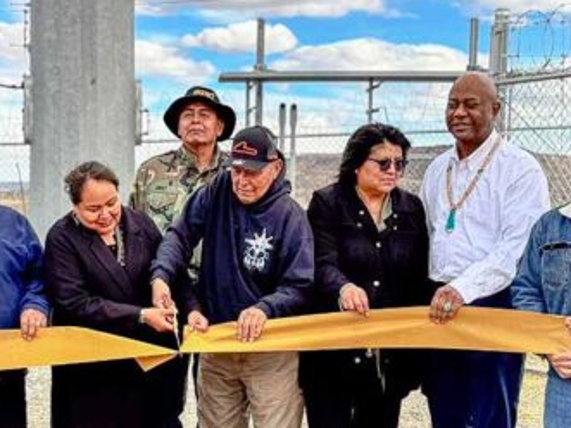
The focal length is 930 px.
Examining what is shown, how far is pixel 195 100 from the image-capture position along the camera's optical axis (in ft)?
17.4

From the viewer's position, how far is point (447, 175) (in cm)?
500

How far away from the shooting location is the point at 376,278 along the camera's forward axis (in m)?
4.85

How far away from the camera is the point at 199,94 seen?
17.3ft

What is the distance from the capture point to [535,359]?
10683mm

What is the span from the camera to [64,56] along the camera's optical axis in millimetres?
8553

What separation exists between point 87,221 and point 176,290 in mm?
621

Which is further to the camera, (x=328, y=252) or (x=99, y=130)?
(x=99, y=130)

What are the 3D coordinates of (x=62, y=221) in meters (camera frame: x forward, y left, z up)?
(4.60, 1.12, -0.04)

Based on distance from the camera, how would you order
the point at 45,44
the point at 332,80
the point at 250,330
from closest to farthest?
the point at 250,330 < the point at 45,44 < the point at 332,80

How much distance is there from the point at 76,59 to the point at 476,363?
17.0 feet

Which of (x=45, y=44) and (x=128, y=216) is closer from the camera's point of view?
(x=128, y=216)

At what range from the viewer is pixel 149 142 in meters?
11.3

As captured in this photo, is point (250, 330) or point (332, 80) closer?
point (250, 330)

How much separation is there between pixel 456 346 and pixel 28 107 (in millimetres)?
5384

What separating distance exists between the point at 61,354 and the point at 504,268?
223cm

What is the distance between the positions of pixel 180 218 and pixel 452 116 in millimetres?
1501

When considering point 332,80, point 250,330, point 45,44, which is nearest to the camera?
point 250,330

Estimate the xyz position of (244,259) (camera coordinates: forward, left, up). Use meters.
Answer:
(4.73, 0.21, -0.23)

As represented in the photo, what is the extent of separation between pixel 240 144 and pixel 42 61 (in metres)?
4.59

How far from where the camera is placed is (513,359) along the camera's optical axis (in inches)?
193

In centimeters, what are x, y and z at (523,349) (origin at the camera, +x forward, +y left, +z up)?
(459, -113, -65)

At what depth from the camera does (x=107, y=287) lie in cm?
457
